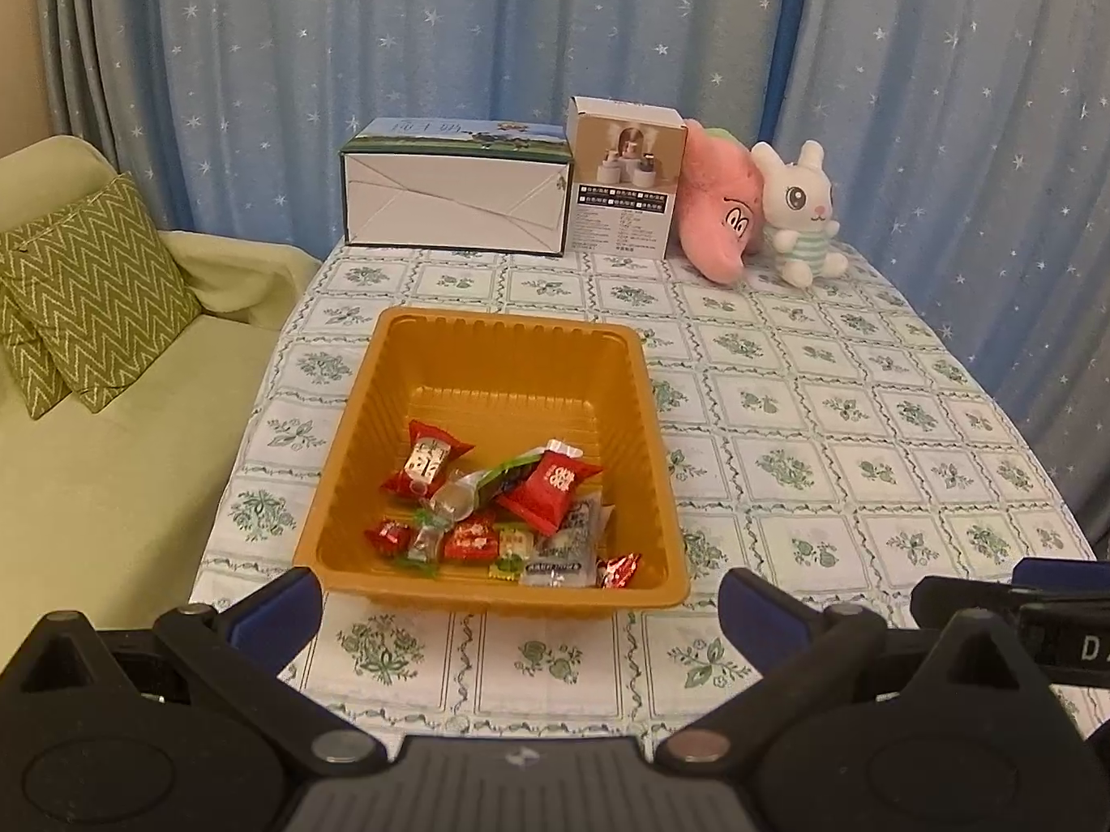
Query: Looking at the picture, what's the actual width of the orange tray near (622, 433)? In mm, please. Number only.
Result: 217
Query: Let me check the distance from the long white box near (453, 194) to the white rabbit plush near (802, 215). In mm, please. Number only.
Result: 437
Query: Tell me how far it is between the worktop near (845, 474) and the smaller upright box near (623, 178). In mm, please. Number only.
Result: 432
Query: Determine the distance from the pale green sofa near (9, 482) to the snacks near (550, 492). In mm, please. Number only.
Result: 1002
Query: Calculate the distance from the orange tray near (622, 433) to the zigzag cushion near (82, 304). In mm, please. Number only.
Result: 1039
